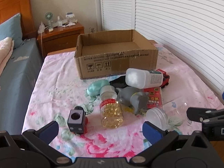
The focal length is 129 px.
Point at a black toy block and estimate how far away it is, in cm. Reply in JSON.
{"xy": [76, 120], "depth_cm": 22.4}
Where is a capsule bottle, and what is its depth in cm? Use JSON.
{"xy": [111, 108], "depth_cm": 24.5}
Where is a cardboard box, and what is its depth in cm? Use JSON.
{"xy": [116, 62], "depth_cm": 36.5}
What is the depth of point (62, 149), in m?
0.23
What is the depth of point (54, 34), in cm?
109.9
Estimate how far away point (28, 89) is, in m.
0.64
